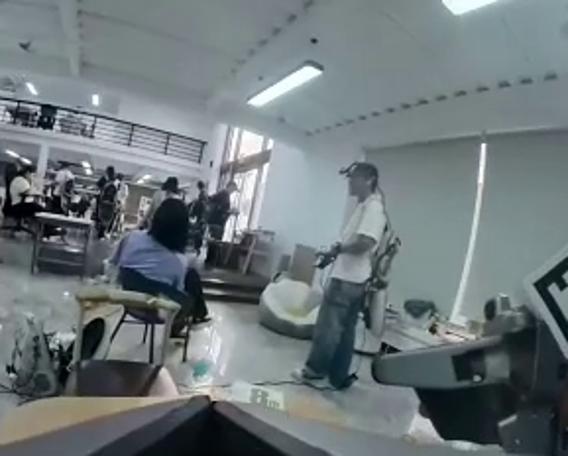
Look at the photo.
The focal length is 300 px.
Estimate the distance between the camera and the tabletop near 30,419. Answer in a sentence. Answer "N/A" if you can't see it.
In this image, the depth of the tabletop near 30,419 is roughly 0.46 metres.

Please report the distance between the lens and point 319,219. Answer in a sentence.
Point 319,219 lies at roughly 4.84 metres from the camera.

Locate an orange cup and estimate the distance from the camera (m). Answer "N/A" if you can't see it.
N/A

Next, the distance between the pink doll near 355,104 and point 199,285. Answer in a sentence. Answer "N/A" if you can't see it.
N/A

How much more depth does point 22,8 have than point 4,382? Answer in a sentence.
With point 4,382 set to zero depth, point 22,8 sits at 0.92 metres.

